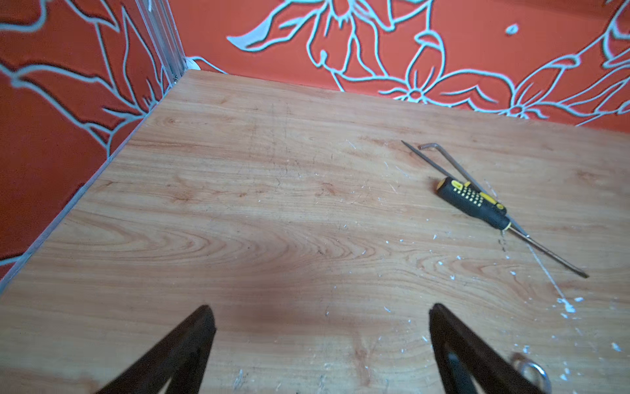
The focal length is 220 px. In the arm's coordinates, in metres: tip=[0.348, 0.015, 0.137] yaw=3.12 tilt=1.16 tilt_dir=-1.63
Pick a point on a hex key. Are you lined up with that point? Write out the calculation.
Hex key: pixel (453, 162)
Going straight down, the gripper lands at: (306, 352)
Offset right in the picture ~ 0.234 m
Offset up in the picture ~ 0.238 m
Picture right, in the arm's axes = (cos(yaw), sin(yaw)) = (cos(3.12), sin(3.12)) = (-1.000, 0.022)
Picture up, in the arm's axes = (-sin(yaw), cos(yaw)) = (-0.022, -1.000)
Move = offset right * picture right + offset up * picture up = 0.234 * (-1.000, 0.022) + 0.238 * (-0.022, -1.000) = (-0.239, -0.233) m
Goal = tip + move = (0.348, 0.015) + (-0.239, -0.233) = (0.109, -0.218) m
Distance to move = sqrt((-0.239)**2 + (-0.233)**2) = 0.334 m
Lined up (within 0.02 m)? 0.334 >= 0.02, so no
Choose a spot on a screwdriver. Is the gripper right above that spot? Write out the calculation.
Screwdriver: pixel (473, 203)
Going straight down, the gripper lands at: (306, 352)
Offset right in the picture ~ 0.213 m
Offset up in the picture ~ 0.148 m
Picture right, in the arm's axes = (cos(yaw), sin(yaw)) = (cos(3.12), sin(3.12)) = (-1.000, 0.022)
Picture up, in the arm's axes = (-sin(yaw), cos(yaw)) = (-0.022, -1.000)
Move = offset right * picture right + offset up * picture up = 0.213 * (-1.000, 0.022) + 0.148 * (-0.022, -1.000) = (-0.216, -0.143) m
Goal = tip + move = (0.348, 0.015) + (-0.216, -0.143) = (0.132, -0.128) m
Distance to move = sqrt((-0.216)**2 + (-0.143)**2) = 0.259 m
Lined up (within 0.02 m)? 0.259 >= 0.02, so no
